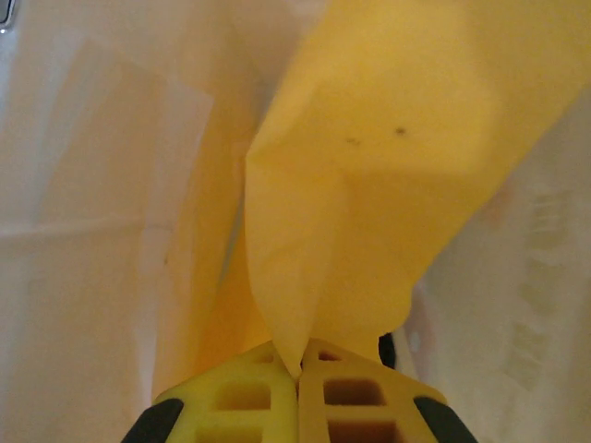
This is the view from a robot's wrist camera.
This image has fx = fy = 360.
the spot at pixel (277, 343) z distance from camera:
7.4 centimeters
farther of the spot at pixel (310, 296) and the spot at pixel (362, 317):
the spot at pixel (362, 317)
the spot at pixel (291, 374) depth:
7.0 centimeters
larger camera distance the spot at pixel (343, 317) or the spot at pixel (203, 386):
the spot at pixel (343, 317)
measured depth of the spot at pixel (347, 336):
10.0 centimeters
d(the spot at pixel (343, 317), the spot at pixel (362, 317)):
0.6 centimeters
